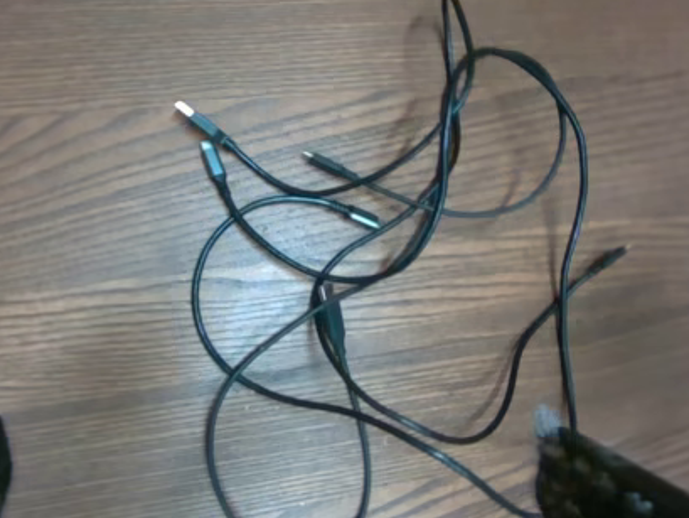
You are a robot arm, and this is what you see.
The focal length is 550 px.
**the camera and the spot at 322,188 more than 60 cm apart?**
No

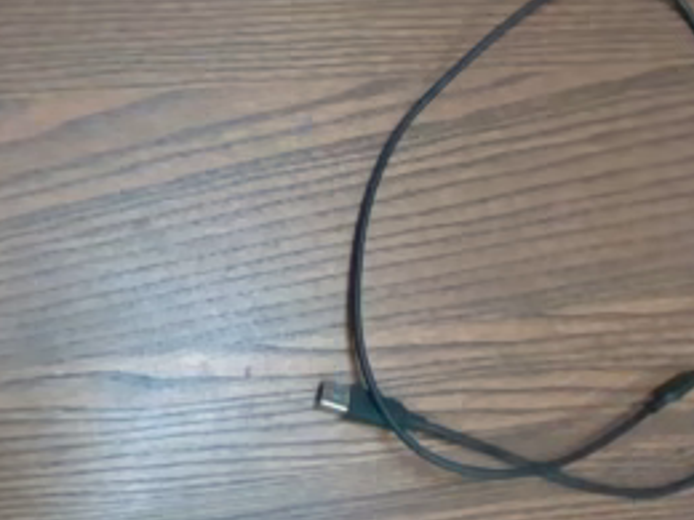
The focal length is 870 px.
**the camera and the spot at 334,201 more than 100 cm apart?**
No

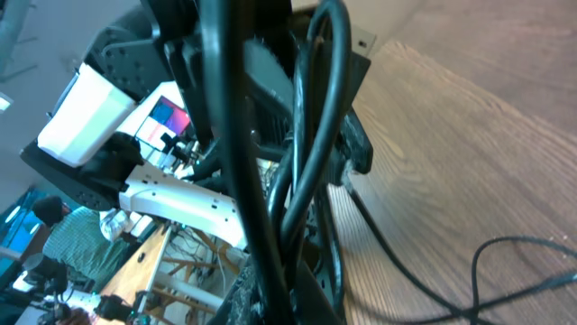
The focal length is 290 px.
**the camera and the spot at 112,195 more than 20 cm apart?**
Yes

